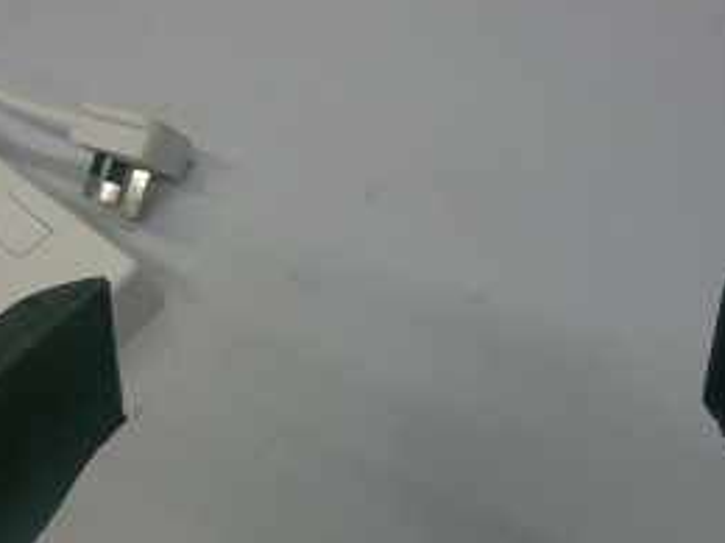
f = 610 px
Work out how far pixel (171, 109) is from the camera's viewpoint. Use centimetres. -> Roughly 26.3 cm from the viewpoint.
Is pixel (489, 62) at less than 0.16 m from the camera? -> No.
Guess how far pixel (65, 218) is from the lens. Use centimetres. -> 20.3 cm.
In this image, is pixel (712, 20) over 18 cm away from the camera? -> Yes.
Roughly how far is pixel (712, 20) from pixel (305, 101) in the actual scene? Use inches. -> About 7.5 in.
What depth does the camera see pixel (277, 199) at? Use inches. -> Its depth is about 9.2 in.
